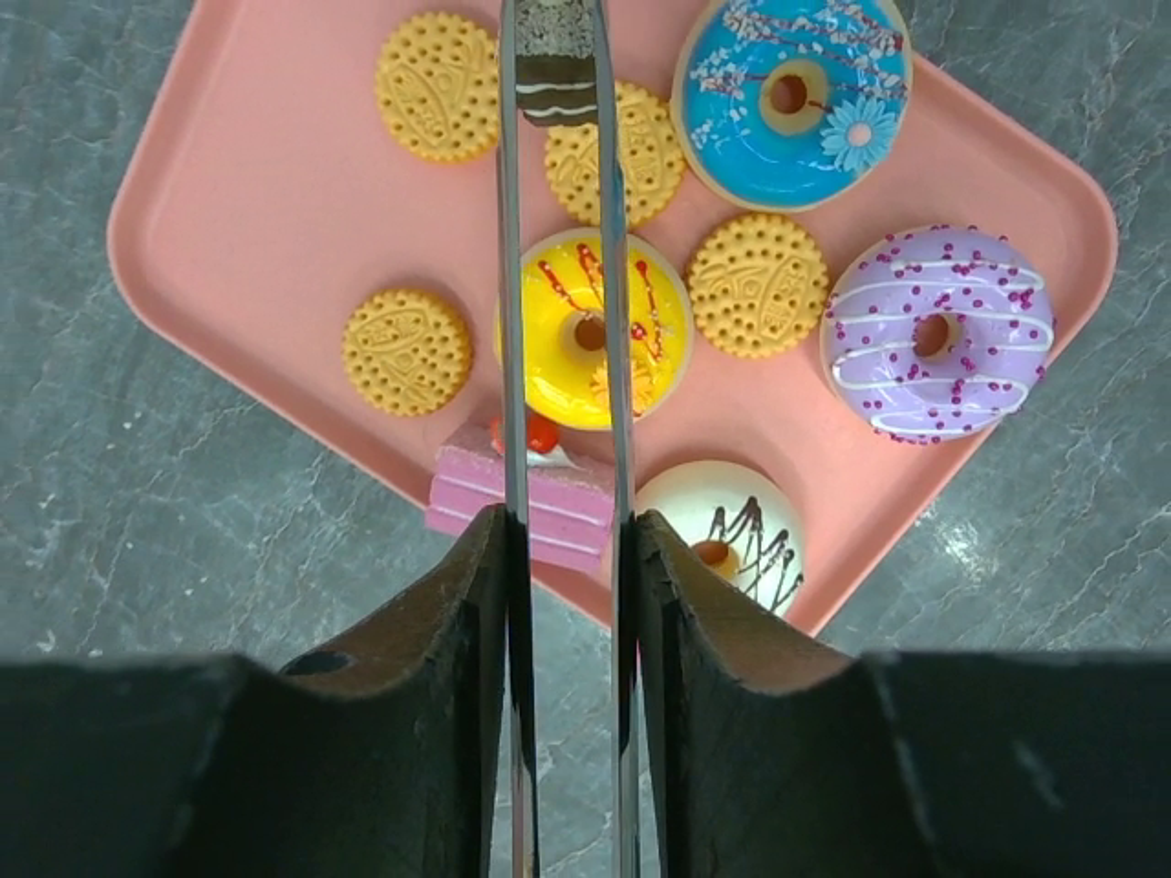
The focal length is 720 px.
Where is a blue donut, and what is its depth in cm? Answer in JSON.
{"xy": [771, 156], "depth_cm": 21.0}
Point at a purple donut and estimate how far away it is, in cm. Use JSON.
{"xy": [937, 328], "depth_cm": 23.4}
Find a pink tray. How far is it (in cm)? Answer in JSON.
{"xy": [269, 205], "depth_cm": 26.5}
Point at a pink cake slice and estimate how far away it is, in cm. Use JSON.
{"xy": [571, 498], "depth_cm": 25.0}
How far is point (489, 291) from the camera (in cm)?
26.1
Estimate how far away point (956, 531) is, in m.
0.266
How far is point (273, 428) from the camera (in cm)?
29.3
